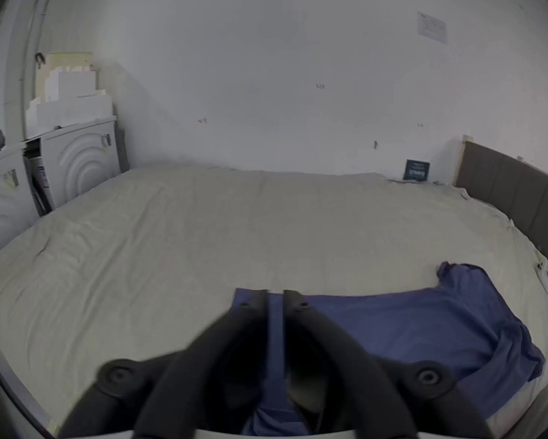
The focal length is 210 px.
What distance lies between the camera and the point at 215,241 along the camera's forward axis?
52.1 centimetres

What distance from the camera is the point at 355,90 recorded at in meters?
0.903

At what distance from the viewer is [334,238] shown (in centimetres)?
55.3

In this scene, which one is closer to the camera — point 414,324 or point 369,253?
point 414,324

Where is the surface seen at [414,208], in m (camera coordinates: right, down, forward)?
(0.552, -0.033, 0.706)

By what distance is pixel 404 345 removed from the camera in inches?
11.05

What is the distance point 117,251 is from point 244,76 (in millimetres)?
997

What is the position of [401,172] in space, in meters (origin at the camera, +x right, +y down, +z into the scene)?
(0.765, -0.266, 1.088)

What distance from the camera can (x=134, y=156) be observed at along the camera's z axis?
1.216m

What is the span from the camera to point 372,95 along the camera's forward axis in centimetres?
90.1

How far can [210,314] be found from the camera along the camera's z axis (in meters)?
0.341

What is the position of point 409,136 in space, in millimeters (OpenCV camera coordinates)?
(782, -460, 977)

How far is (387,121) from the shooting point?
960mm

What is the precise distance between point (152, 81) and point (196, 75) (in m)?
0.320

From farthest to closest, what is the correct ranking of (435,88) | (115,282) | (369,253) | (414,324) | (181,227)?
(435,88), (181,227), (369,253), (115,282), (414,324)

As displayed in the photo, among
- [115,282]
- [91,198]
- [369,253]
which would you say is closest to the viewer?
[115,282]

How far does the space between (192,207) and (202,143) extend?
0.632 metres

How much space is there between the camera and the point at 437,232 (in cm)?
55.6

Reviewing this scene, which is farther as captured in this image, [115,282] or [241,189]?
[241,189]

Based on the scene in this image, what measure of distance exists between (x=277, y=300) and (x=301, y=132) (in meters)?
0.925

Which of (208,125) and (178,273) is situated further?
(208,125)

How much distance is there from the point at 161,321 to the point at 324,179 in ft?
2.852

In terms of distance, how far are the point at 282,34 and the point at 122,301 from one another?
124.9 centimetres
